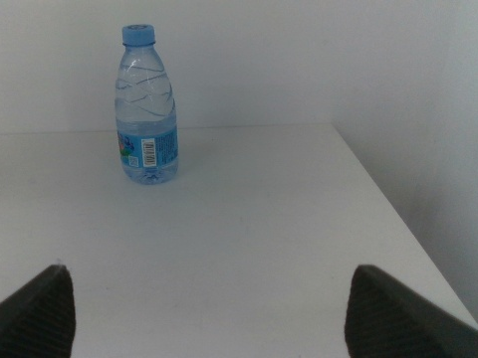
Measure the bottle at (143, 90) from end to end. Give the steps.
True size ≈ 16.6 cm
Endpoints: (138, 25), (151, 183)
Apparent size = √((151 - 138)² + (183 - 25)²) = 159 px
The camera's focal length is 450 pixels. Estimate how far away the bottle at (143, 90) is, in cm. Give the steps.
Distance from the camera = focal length × true size / apparent size = 450 × 16.6 / 159 = 47.0 cm
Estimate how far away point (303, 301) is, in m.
0.343
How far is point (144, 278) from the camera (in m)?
0.370
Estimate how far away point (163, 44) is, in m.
0.581
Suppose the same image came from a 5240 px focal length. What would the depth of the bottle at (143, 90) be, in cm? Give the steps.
Distance from the camera = focal length × true size / apparent size = 5240 × 16.6 / 159 = 547.1 cm
